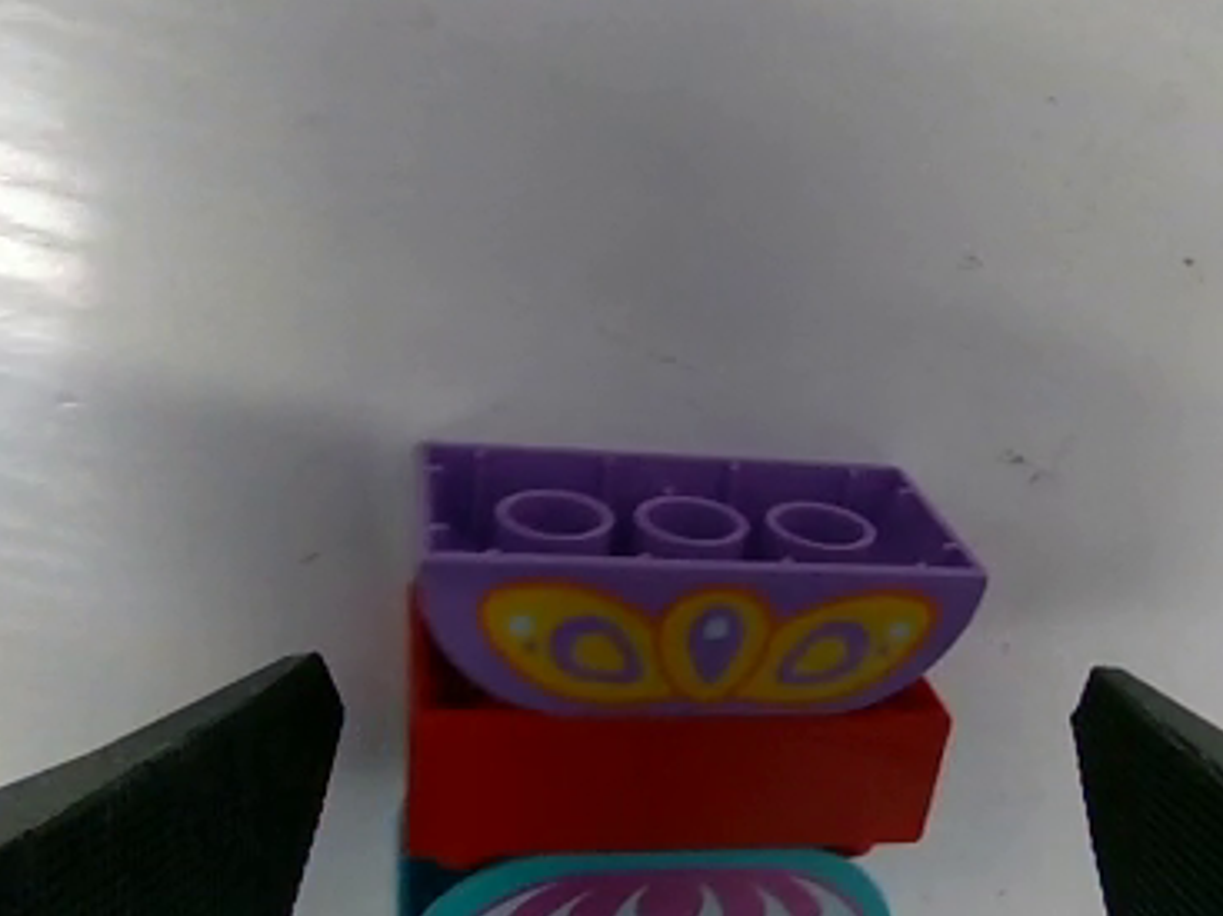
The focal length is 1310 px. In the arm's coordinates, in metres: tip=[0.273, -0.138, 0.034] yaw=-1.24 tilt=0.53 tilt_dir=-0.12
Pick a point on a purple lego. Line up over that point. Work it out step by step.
Purple lego: pixel (598, 581)
Spot straight below the gripper: (700, 686)
Offset right in the picture ~ -0.012 m
Offset up in the picture ~ 0.019 m
Picture right, in the arm's axes = (cos(yaw), sin(yaw)) = (cos(-1.24), sin(-1.24)) = (0.325, -0.946)
Picture up, in the arm's axes = (-sin(yaw), cos(yaw)) = (0.946, 0.325)
Move = offset right * picture right + offset up * picture up = -0.012 * (0.325, -0.946) + 0.019 * (0.946, 0.325) = (0.014, 0.018) m
Goal = tip + move = (0.273, -0.138) + (0.014, 0.018) = (0.287, -0.120) m
Length of the move = sqrt(0.014**2 + 0.018**2) = 0.023 m
Lined up to begin with (within 0.02 m)? 0.023 >= 0.02, so no
